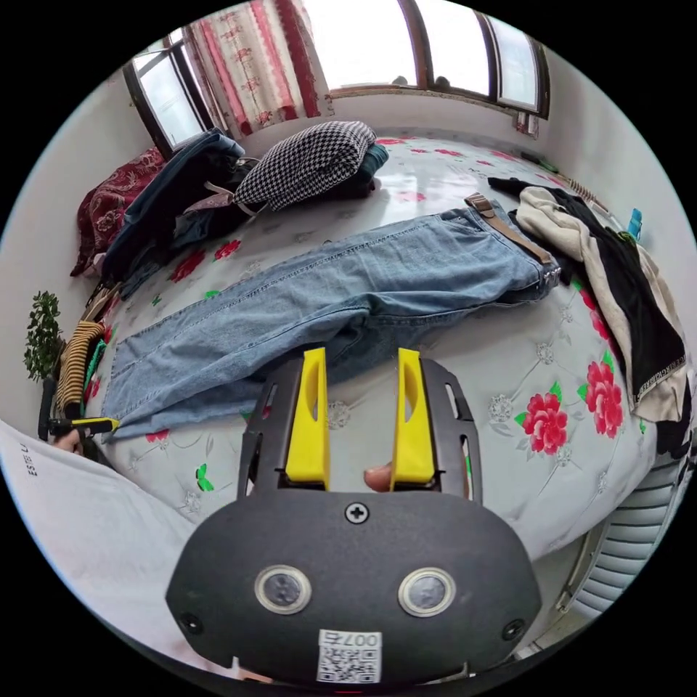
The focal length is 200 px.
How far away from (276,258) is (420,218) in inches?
11.14

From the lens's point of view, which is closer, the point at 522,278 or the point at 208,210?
the point at 522,278

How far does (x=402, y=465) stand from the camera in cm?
6.1

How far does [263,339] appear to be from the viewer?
24.3cm

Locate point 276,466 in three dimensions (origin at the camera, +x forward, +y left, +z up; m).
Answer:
(0.061, 0.025, -0.037)

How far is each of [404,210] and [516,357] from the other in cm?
37.7

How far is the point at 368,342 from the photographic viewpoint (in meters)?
0.244

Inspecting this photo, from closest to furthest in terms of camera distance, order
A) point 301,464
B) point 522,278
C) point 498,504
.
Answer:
point 301,464 → point 498,504 → point 522,278

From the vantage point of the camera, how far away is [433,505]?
45 mm

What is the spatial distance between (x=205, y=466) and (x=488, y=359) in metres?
0.398

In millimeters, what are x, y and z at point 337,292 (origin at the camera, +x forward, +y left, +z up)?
(271, 19, 86)

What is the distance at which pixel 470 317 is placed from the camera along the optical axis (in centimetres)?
25.1

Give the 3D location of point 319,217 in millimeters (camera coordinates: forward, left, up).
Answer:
(414, 75, 325)

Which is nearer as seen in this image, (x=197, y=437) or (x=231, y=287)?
(x=197, y=437)

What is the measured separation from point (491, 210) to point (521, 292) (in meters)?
0.189

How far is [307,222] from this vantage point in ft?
1.349

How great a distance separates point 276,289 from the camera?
11.72 inches

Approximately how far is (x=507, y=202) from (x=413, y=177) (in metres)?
0.297

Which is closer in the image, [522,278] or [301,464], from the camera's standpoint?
[301,464]

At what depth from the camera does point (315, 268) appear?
11.90 inches

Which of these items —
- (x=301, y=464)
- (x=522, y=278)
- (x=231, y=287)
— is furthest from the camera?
(x=231, y=287)

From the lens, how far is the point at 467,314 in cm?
25.4

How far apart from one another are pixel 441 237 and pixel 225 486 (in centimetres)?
46.6
